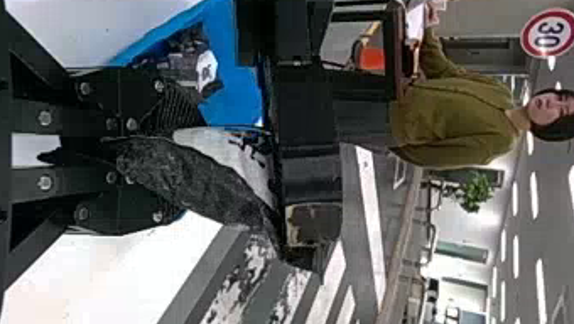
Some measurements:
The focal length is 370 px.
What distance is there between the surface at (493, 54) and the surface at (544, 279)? 401cm.
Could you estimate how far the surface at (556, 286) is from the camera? 497cm.
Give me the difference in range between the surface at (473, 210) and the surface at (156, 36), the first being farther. 738cm.
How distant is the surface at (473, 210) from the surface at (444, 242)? 97cm.
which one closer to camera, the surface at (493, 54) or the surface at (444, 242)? The surface at (493, 54).
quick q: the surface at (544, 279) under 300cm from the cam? Nope.
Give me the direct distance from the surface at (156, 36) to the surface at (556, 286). 634cm.
